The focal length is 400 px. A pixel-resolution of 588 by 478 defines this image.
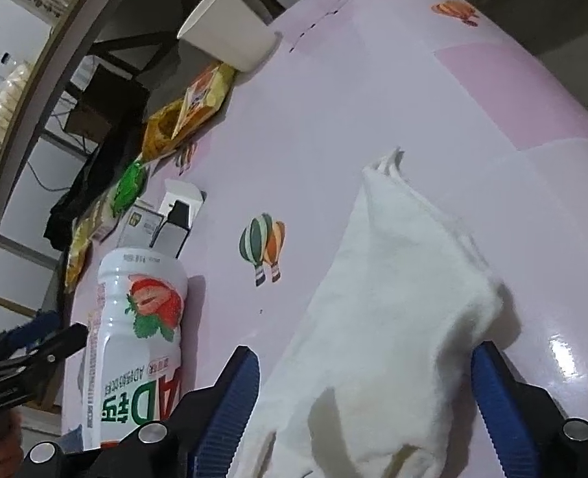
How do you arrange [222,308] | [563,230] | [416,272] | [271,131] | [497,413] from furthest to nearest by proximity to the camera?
[271,131]
[222,308]
[416,272]
[563,230]
[497,413]

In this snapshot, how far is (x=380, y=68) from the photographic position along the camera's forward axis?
21.8cm

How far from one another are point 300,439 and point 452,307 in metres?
0.077

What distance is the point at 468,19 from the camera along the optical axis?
0.701 ft

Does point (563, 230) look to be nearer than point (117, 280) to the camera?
Yes

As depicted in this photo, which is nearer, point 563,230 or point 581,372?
point 581,372

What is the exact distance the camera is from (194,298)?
258 millimetres

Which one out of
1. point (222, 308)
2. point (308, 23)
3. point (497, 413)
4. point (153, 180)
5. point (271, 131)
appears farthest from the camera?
point (153, 180)

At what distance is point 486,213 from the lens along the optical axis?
0.426ft

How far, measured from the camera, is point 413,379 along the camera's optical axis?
0.392ft

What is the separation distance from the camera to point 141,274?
0.767ft

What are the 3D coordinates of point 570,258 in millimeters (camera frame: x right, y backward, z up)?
(84, -101, -5)

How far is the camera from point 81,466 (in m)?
0.075

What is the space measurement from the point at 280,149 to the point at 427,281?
0.501 ft

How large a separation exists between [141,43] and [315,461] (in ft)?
5.726

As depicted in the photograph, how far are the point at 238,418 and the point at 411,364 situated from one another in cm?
5.9

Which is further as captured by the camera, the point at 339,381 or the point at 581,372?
the point at 339,381

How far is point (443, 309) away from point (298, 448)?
77mm

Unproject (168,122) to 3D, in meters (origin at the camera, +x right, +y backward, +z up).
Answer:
(-0.152, -0.442, 0.135)

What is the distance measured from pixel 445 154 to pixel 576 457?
12.8cm

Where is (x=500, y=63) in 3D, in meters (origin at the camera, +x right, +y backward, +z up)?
(0.102, -0.173, 0.094)

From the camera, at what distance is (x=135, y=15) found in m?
1.375

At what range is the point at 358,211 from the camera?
0.556 feet
